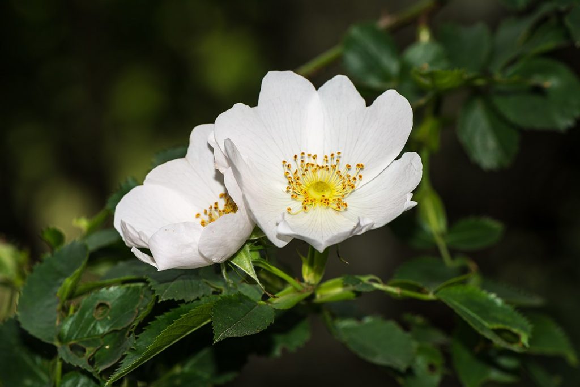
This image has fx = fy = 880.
Measured across, the white rose flower at pixel (319,158) comes to 0.048m.
The real-world distance between the green leaflet at pixel (50,289) and the white flower petal at pixel (274,123) is approximately 0.068m.
Measured end to end, the yellow flower center at pixel (320,181) is approximately 0.017m.
Lengthwise, the white flower petal at pixel (274,123) comes in at around 0.027m.
